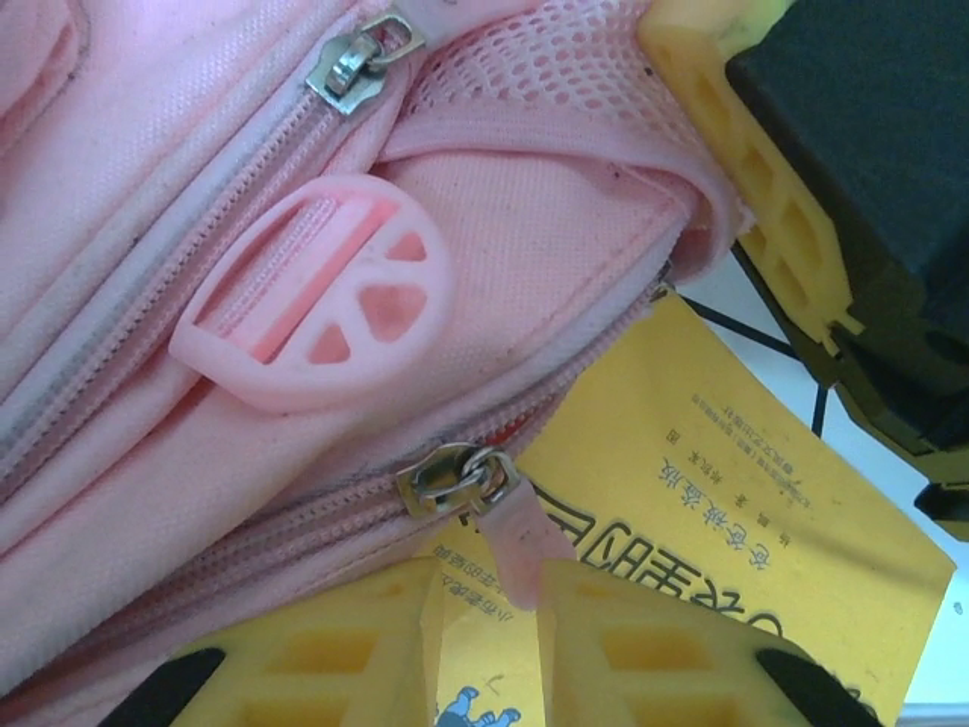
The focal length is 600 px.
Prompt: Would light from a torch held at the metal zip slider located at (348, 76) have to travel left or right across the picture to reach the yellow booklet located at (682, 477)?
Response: right

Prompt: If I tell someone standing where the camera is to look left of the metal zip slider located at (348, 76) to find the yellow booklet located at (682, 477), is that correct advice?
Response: no

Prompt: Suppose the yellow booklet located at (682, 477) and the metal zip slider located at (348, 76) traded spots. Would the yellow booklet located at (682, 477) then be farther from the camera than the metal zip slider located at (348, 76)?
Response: no

